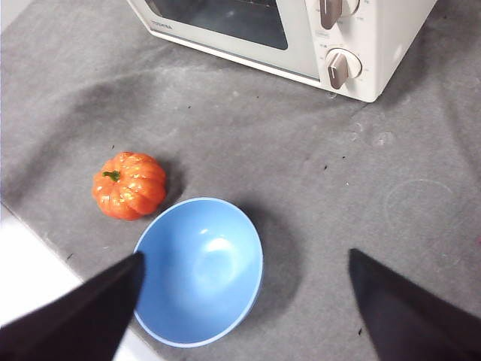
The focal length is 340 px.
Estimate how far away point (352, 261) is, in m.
0.117
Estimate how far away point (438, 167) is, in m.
0.336
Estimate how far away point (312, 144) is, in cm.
39.0
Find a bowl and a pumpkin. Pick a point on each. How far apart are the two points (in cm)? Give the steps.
Bowl: at (201, 247), depth: about 36.7 cm
Pumpkin: at (129, 183), depth: about 38.5 cm
Difference across the image: about 10.8 cm
Depth difference = 38.5 - 36.7 = 1.8 cm
Total distance = sqrt(difference across the image^2 + depth difference^2) = sqrt(10.8^2 + 1.8^2) = 10.9 cm
